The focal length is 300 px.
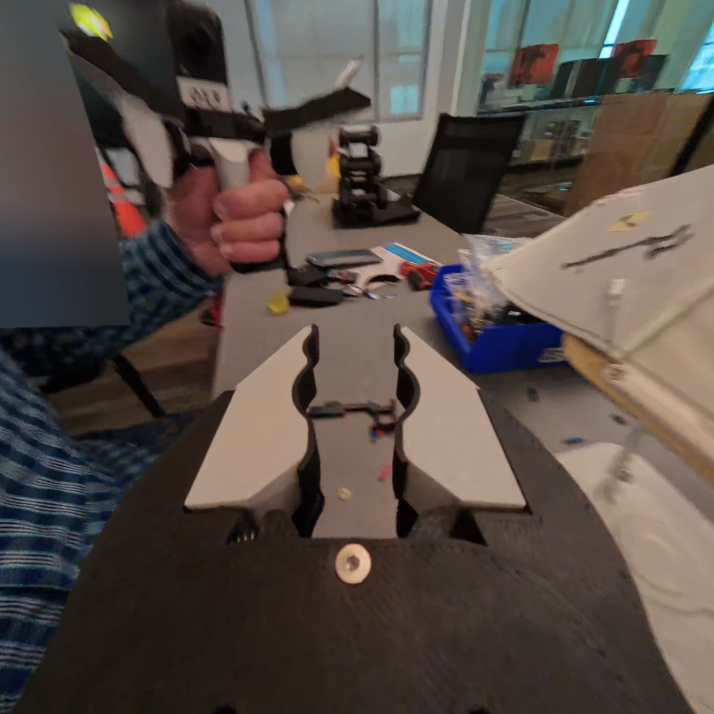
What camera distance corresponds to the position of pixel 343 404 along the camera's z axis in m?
0.444

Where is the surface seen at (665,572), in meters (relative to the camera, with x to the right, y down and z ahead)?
(0.280, 0.196, 0.272)

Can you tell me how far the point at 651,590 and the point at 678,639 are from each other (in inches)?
1.24

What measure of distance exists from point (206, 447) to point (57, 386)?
0.508 m

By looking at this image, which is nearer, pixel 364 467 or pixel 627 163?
pixel 364 467

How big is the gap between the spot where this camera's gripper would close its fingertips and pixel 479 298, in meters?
0.405

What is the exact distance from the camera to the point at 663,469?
1.169 ft

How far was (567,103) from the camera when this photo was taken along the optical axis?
4162mm

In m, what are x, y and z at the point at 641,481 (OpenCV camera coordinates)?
(0.326, 0.143, 0.343)

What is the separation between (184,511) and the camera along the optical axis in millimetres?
61

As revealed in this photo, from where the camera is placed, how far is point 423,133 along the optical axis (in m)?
4.556

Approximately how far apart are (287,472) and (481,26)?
5.742m

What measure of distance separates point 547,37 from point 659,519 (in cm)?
604.1

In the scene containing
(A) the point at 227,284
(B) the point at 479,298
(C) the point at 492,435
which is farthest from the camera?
(A) the point at 227,284

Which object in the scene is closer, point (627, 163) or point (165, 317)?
point (165, 317)

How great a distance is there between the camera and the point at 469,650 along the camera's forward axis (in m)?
0.041

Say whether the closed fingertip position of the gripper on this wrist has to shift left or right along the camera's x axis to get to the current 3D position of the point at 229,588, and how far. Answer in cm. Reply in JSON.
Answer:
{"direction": "left", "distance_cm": 2.0}

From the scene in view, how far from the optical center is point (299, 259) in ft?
3.029

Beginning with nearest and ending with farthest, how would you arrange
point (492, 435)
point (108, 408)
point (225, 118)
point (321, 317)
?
point (492, 435) → point (225, 118) → point (321, 317) → point (108, 408)

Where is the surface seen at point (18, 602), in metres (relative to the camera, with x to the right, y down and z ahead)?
(-0.199, 0.145, 0.176)

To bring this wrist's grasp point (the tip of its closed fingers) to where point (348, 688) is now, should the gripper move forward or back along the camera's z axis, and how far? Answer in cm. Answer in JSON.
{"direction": "back", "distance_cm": 11.5}

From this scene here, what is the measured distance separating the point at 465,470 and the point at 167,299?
0.400 metres

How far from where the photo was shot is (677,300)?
0.728 feet

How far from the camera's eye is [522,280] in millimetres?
404

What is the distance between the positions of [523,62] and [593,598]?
19.850 ft

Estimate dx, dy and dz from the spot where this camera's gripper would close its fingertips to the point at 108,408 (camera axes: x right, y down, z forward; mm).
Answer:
(-1155, 253, 1240)

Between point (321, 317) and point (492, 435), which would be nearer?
point (492, 435)
